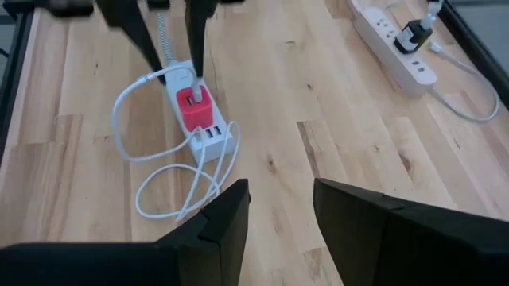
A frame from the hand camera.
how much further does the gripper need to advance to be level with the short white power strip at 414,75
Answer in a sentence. The fingertips would come level with the short white power strip at 414,75 after a forward move of 303 millimetres.
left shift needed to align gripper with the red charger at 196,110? yes
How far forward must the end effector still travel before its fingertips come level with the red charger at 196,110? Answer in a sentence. The remaining forward travel before the fingers are even with the red charger at 196,110 is 172 millimetres.
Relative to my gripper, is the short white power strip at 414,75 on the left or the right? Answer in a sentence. Horizontally, the short white power strip at 414,75 is offset from the gripper to the right.
